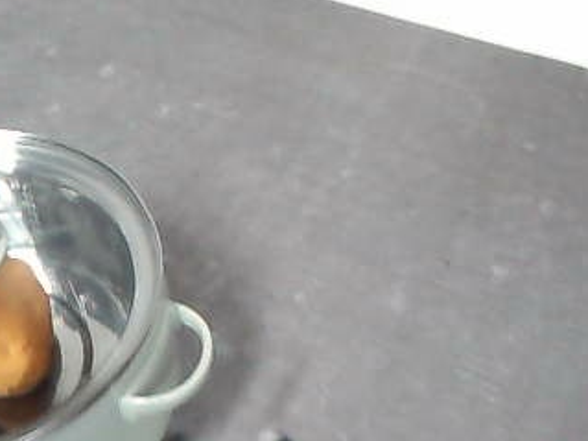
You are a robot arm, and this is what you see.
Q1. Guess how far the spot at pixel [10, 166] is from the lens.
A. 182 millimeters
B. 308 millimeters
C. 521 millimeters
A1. C.

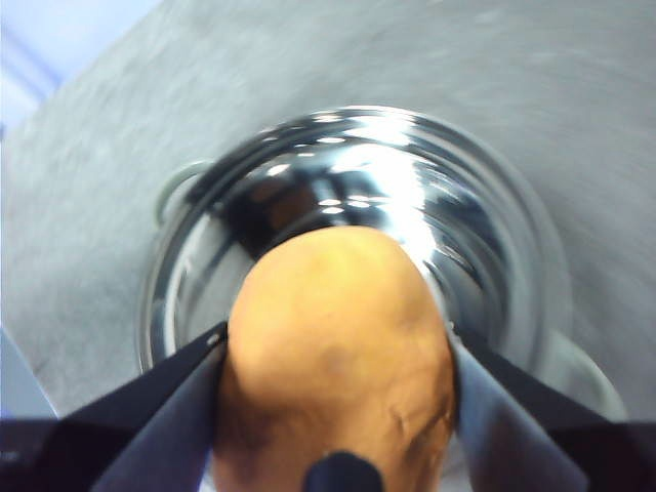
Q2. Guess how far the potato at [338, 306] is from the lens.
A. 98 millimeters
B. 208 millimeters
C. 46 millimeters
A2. A.

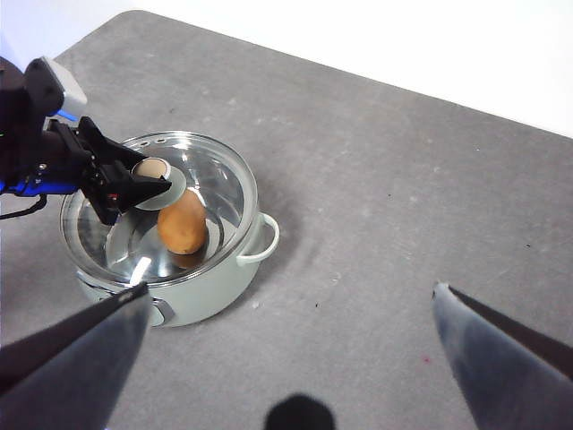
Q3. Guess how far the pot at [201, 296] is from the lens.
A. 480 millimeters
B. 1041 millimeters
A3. A.

